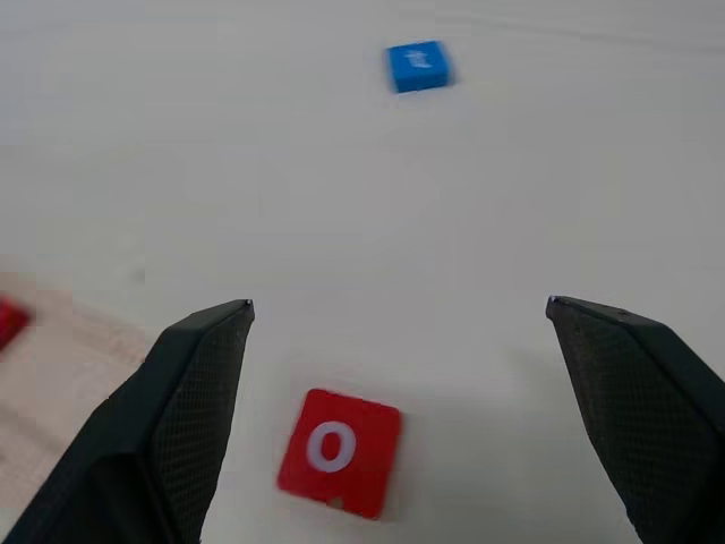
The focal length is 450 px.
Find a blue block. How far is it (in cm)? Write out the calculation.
Pixel: (417, 67)
Endpoints: (388, 70), (449, 62)
Size in the image = sqrt((449 - 388)**2 + (70 - 62)**2) = 62 px
Real size ~ 3.2 cm
Depth = focal length * real size / size in the image = 450 * 3.2 / 62 = 23.2 cm
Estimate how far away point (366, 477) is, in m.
0.12
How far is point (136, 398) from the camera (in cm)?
6.3
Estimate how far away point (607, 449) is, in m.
0.08
